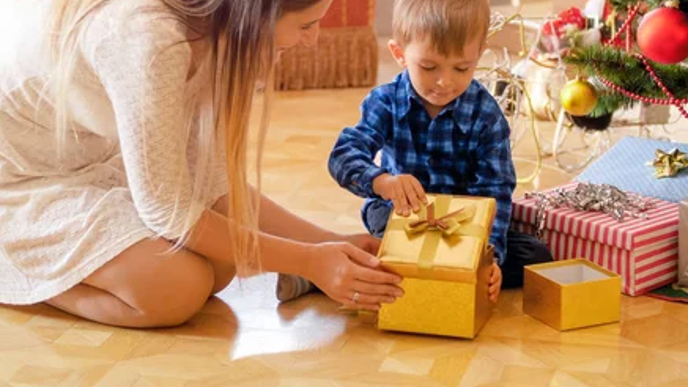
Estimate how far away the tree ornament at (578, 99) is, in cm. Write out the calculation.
Edge pixels: (578, 77), (578, 116)
Real size ≈ 7.4 cm
Size in the image = 116 - 77 = 39 px
Focal length ≈ 1270 px
Depth = focal length × real size / size in the image = 1270 × 7.4 / 39 = 241.0 cm
